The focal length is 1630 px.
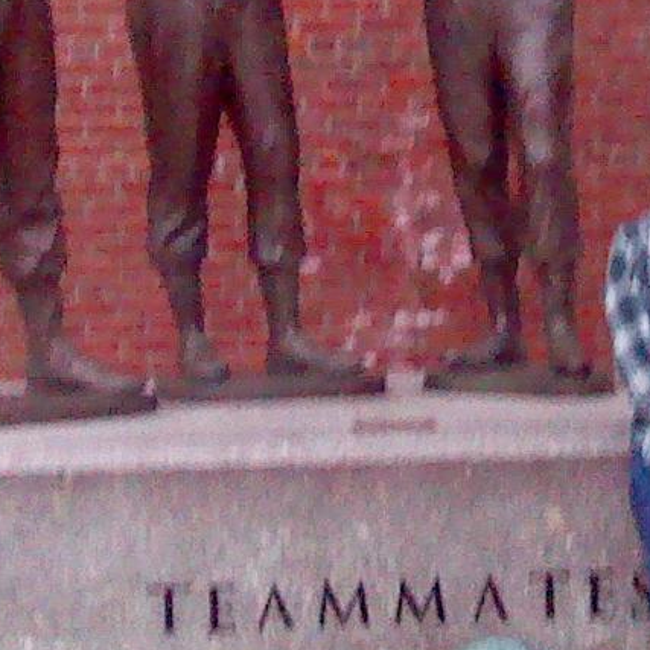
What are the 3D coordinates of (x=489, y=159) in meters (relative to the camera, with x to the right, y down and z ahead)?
(0.50, -0.50, 4.89)

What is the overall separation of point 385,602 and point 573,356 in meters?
1.09

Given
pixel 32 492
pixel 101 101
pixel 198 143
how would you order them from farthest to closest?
pixel 101 101 → pixel 198 143 → pixel 32 492

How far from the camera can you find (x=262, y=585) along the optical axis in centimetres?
408

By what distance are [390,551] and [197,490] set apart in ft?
1.65

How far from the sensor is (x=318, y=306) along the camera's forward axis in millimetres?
7093

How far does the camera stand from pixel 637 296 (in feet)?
12.1

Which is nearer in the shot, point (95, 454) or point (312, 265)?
point (95, 454)

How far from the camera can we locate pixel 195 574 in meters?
4.06

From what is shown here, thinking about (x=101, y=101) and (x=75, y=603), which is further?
(x=101, y=101)

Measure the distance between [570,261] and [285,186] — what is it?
0.88m

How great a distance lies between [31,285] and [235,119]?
77 cm

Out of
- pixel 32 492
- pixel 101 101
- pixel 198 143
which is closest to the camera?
pixel 32 492

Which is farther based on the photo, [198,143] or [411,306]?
[411,306]

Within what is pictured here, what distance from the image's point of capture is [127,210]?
7045 millimetres

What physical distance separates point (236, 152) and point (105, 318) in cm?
91

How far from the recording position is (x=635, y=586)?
4.13m

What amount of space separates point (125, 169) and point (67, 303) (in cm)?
63

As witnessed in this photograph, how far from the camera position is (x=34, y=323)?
15.4ft

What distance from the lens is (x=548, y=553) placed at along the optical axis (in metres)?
4.11

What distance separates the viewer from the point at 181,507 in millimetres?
4060

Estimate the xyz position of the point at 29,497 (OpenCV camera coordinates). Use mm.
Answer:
(-719, 418, 4030)

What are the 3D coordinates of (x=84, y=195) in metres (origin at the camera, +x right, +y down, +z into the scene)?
(-1.04, -0.56, 7.04)
